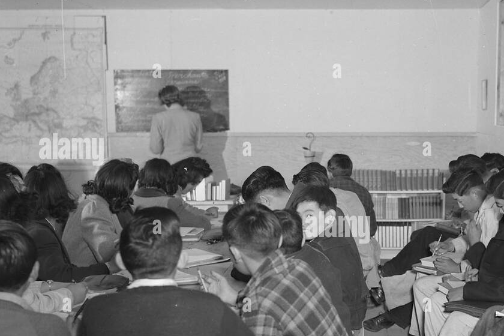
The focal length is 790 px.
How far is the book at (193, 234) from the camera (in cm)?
506.2
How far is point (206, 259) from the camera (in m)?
4.047
